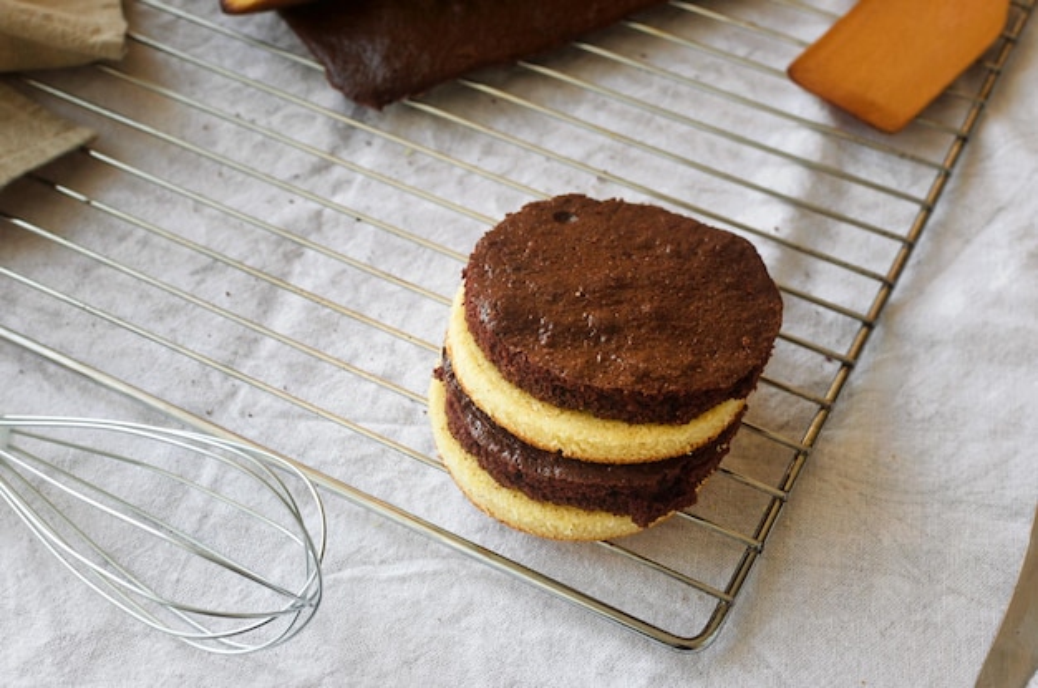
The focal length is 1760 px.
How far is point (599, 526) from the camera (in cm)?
57.6
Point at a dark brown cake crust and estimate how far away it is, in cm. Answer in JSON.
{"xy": [620, 309], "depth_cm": 55.2}
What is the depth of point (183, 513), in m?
0.599
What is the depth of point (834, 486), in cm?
62.4
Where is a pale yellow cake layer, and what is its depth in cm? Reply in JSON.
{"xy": [572, 423], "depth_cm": 54.9}
